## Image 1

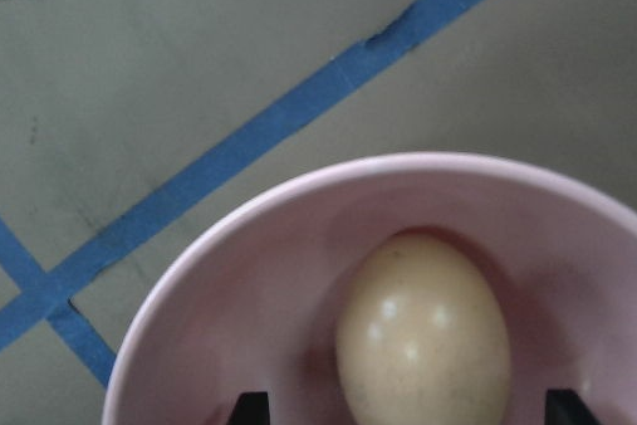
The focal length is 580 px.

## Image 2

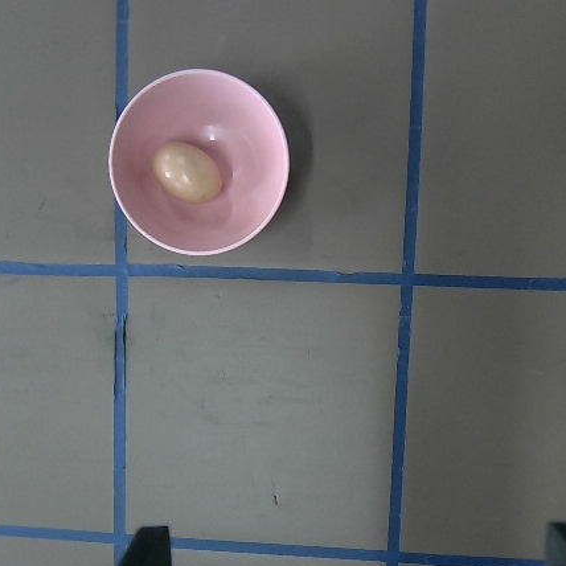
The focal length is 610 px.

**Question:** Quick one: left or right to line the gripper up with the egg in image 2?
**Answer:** left

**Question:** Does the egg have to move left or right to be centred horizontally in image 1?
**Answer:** left

